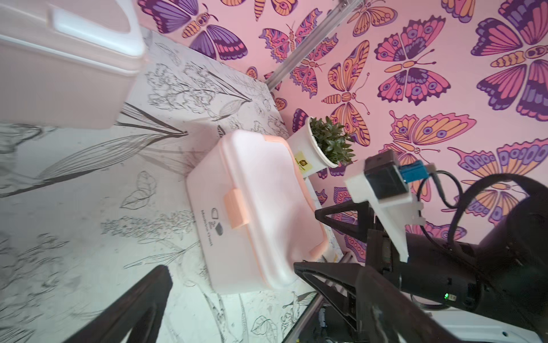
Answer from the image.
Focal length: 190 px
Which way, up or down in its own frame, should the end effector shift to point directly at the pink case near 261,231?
Down

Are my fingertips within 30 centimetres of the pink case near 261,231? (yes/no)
Yes

